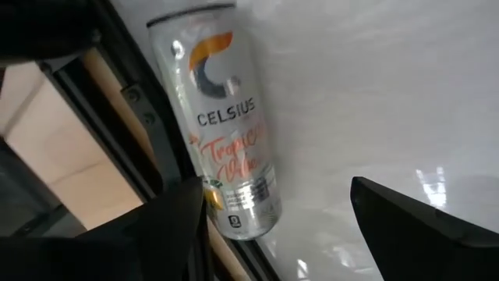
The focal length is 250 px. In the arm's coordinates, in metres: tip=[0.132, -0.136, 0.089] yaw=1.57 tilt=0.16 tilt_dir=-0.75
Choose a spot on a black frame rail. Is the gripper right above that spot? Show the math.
Black frame rail: at (150, 133)
Spot straight below the gripper: (278, 115)
Gap right in the picture ~ -0.089 m
Gap up in the picture ~ -0.007 m
Picture right, in the arm's axes = (cos(yaw), sin(yaw)) = (cos(1.57), sin(1.57)) = (0.001, 1.000)
Picture up, in the arm's axes = (-sin(yaw), cos(yaw)) = (-1.000, 0.001)
Move = gap right * picture right + gap up * picture up = -0.089 * (0.001, 1.000) + (-0.007) * (-1.000, 0.001) = (0.007, -0.089) m
New position = tip + move = (0.132, -0.136) + (0.007, -0.089) = (0.139, -0.225) m
Distance to move = sqrt(0.007**2 + (-0.089)**2) = 0.089 m
Lined up (within 0.02 m)? 0.089 >= 0.02, so no
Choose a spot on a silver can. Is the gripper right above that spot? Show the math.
Silver can: at (226, 133)
Spot straight below the gripper: (278, 115)
Gap right in the picture ~ -0.028 m
Gap up in the picture ~ 0.008 m (as if seen from straight overhead; perspective puts the point's pixel below the landing spot)
Picture right, in the arm's axes = (cos(yaw), sin(yaw)) = (cos(1.57), sin(1.57)) = (0.001, 1.000)
Picture up, in the arm's axes = (-sin(yaw), cos(yaw)) = (-1.000, 0.001)
Move = gap right * picture right + gap up * picture up = -0.028 * (0.001, 1.000) + 0.008 * (-1.000, 0.001) = (-0.008, -0.028) m
New position = tip + move = (0.132, -0.136) + (-0.008, -0.028) = (0.124, -0.164) m
Distance to move = sqrt((-0.008)**2 + (-0.028)**2) = 0.029 m
Lined up (within 0.02 m)? 0.029 >= 0.02, so no
